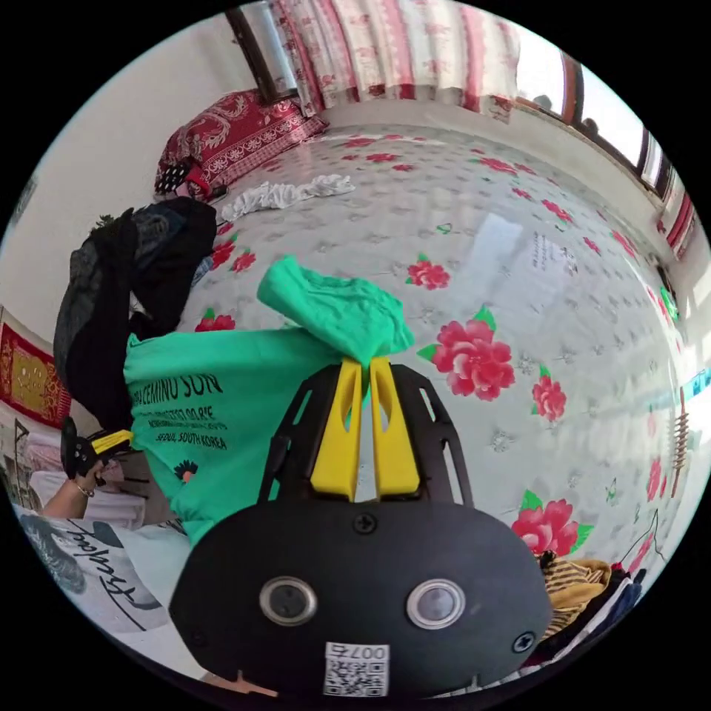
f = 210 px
Camera distance of the point at (280, 188)? Report lengths in cm.
around 55.9 cm
depth from camera for the point at (261, 190)
Report lengths in cm.
around 58.6 cm
How far does the point at (478, 365) lie from the point of view of this shot? Report lengths in cm.
around 29.3 cm
How far from the point at (280, 188) is the point at (478, 365)? Report lengths in cm.
around 83.0 cm
From the point at (477, 200), how far is the point at (261, 190)? Report lengths in cm.
around 76.0 cm
Is the point at (477, 200) farther from the camera than the point at (408, 302), or is it the other way around?
the point at (477, 200)
the depth at the point at (484, 434)? Report lengths in cm.
around 25.9 cm
Please estimate how far the point at (528, 284) lies from the point at (408, 302). Report lengths in cm.
around 27.4 cm
